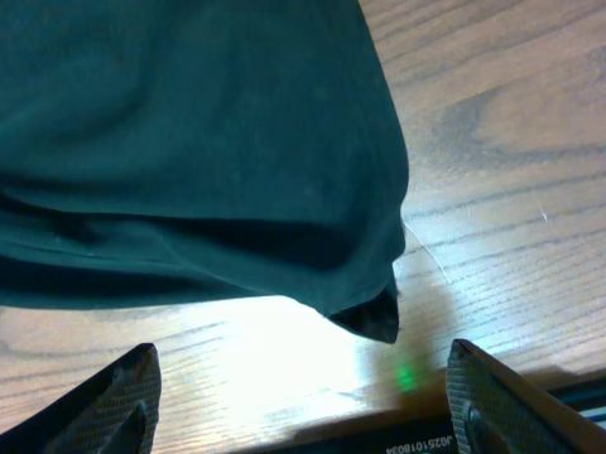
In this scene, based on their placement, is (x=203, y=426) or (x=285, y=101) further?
(x=203, y=426)

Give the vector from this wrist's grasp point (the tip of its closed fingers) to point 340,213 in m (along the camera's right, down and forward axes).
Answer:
(0.020, -0.041, 0.118)

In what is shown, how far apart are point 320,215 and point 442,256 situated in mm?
77

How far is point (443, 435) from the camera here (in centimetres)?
27.8

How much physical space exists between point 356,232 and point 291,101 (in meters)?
0.074

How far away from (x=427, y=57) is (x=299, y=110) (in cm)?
6.3

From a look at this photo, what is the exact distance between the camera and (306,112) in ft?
0.633

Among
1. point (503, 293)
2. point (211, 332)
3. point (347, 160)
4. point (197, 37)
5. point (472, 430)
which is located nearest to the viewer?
point (472, 430)

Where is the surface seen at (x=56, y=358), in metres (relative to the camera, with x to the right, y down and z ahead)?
(-0.177, 0.095, 0.291)

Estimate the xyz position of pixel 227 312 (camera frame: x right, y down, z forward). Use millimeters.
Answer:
(-48, 54, 262)

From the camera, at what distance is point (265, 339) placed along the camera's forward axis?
271 millimetres

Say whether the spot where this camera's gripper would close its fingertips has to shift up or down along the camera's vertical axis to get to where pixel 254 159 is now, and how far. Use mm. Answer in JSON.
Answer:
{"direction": "up", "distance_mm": 68}

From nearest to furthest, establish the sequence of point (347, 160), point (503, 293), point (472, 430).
1. point (472, 430)
2. point (347, 160)
3. point (503, 293)

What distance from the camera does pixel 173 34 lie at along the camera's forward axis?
181mm

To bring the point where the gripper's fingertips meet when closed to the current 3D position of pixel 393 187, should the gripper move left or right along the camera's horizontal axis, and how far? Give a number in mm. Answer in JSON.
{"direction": "right", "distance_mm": 47}

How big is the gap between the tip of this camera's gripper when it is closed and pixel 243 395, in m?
0.223

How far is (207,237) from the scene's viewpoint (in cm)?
22.1

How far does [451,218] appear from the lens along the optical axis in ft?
0.731

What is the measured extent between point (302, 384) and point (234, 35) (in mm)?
224

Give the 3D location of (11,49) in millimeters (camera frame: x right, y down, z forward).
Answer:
(-137, -83, 189)

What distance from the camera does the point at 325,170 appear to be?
0.672 ft

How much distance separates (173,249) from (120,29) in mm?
109

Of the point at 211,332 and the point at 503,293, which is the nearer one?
the point at 503,293

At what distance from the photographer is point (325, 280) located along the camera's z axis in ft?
0.732

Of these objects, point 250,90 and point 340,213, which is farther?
point 340,213

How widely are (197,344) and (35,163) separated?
0.147 metres

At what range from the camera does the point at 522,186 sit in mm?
212
